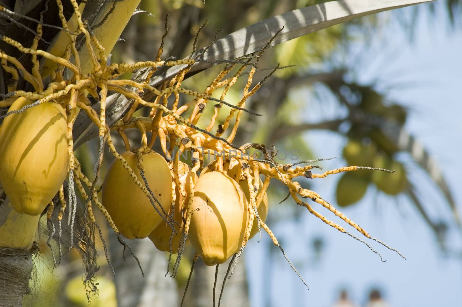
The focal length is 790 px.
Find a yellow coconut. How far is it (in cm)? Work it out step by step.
Position in the image: (217, 217)
Opposite edges: (214, 264), (219, 172)
Size in the image = √((219 - 214)² + (264 - 172)²) = 92 px
Real size ≈ 22.0 cm
Distance from the camera = focal length × real size / size in the image = 790 × 22.0 / 92 = 188.9 cm
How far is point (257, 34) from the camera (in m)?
2.010
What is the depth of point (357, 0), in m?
2.068
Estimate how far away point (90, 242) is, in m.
2.133
